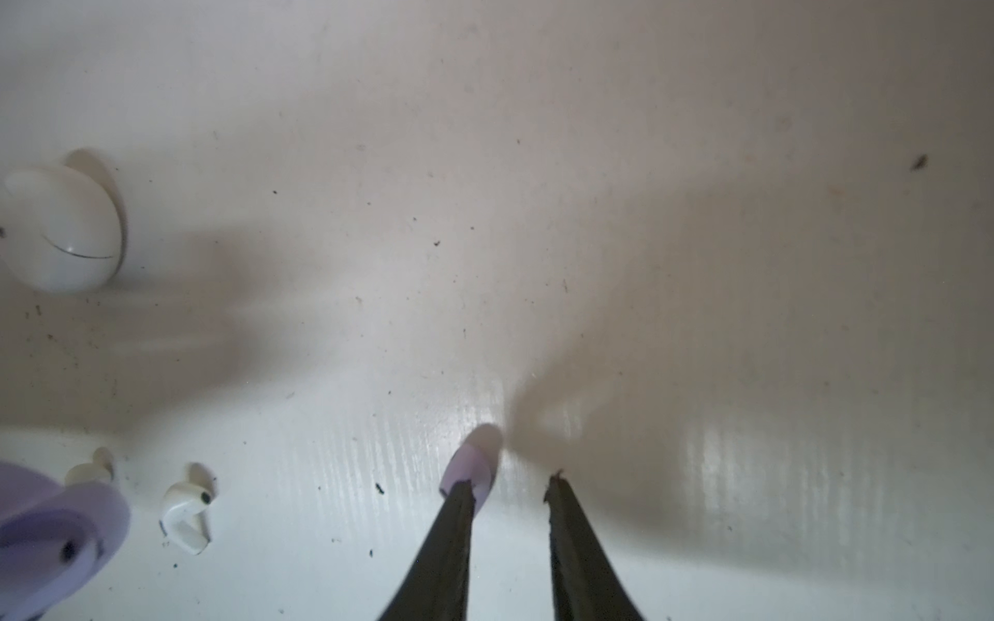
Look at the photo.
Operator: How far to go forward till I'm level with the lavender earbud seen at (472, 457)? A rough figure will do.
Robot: In the gripper's forward direction, the gap from the tips to the lavender earbud seen at (472, 457) measures 2 centimetres.
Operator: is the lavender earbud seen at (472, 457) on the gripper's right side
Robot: no
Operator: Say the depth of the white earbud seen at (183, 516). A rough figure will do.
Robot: The z-distance from the camera to the white earbud seen at (183, 516) is 14 centimetres.
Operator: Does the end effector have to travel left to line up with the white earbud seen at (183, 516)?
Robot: yes
